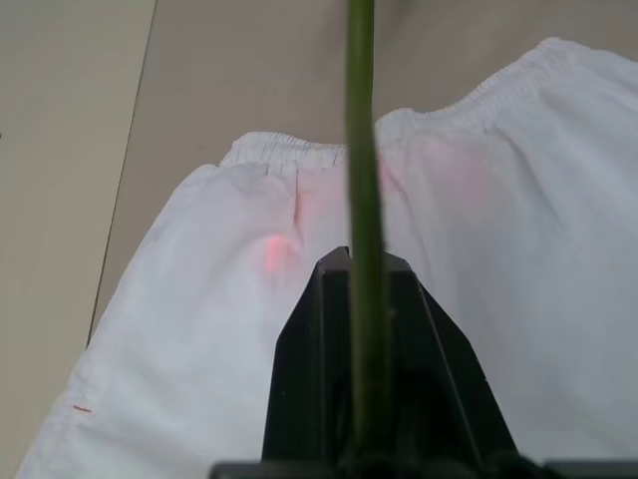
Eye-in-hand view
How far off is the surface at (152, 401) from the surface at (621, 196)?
roughly 25.4 centimetres
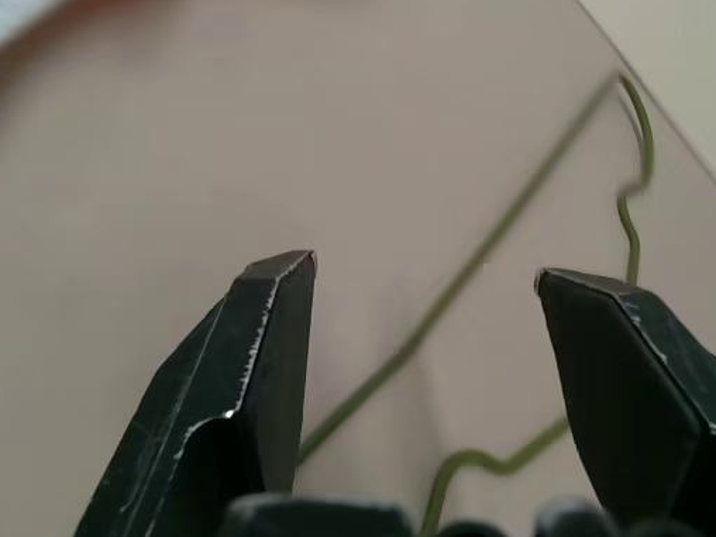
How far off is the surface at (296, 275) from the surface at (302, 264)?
roughly 0.5 centimetres
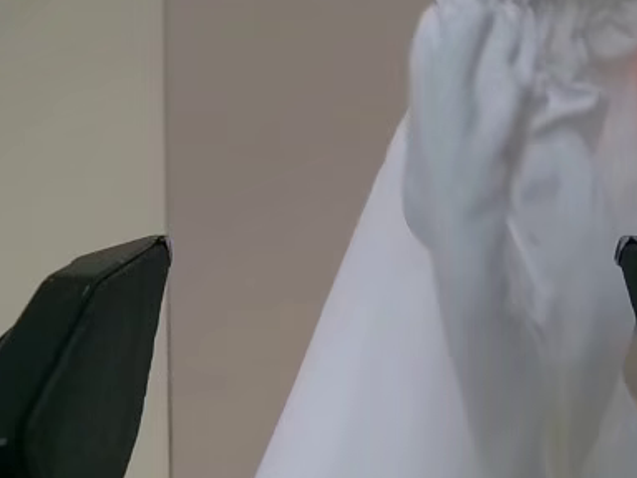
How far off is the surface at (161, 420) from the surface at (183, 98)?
roughly 22.7 centimetres
